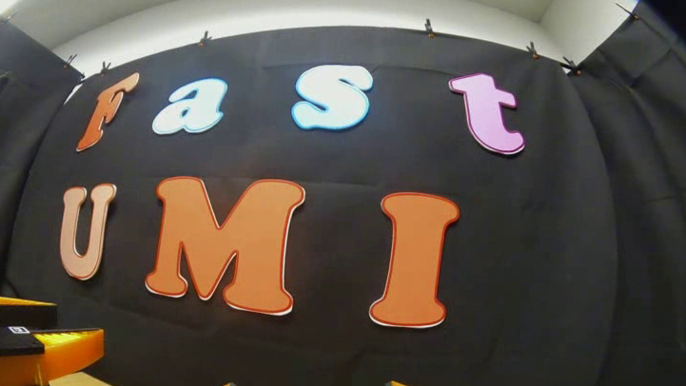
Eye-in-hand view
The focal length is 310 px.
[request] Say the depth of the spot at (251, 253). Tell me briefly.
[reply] Estimated at 56.7 cm.
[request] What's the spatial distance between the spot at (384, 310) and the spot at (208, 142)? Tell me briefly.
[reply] Roughly 58.8 cm.
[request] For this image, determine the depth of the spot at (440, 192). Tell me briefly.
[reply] Somewhere near 58.2 cm.
